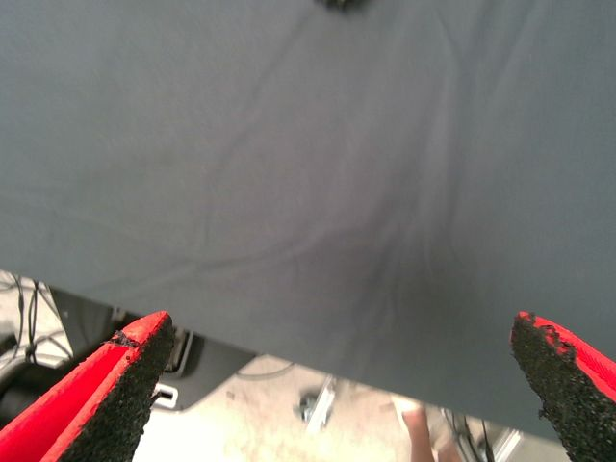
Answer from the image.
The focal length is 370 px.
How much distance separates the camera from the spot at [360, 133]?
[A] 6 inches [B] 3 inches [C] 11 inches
C
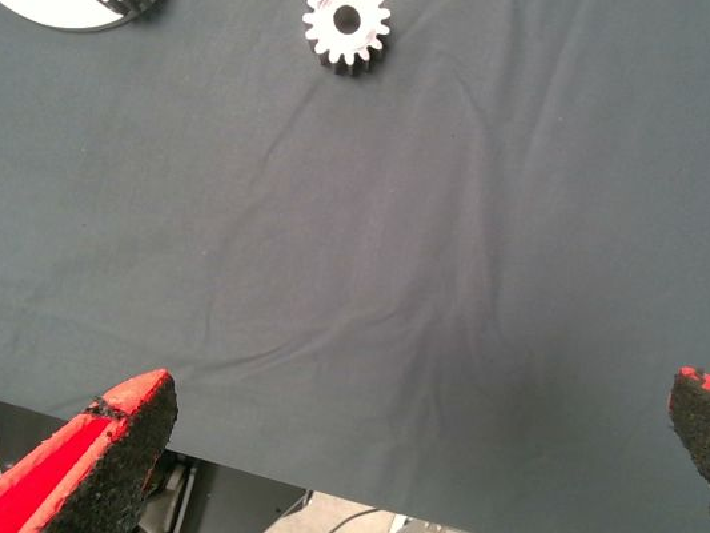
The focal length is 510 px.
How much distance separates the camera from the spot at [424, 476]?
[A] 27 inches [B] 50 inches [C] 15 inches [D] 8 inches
C
